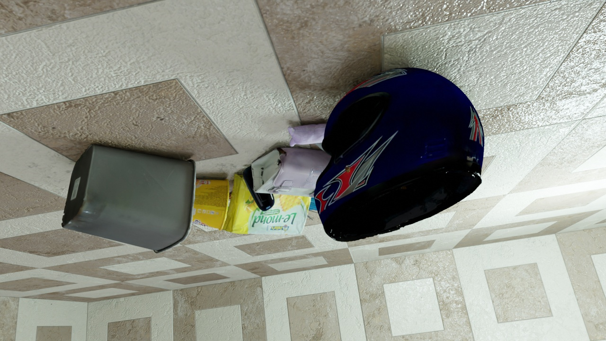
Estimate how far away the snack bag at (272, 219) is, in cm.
118.6
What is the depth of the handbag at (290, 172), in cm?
106.1
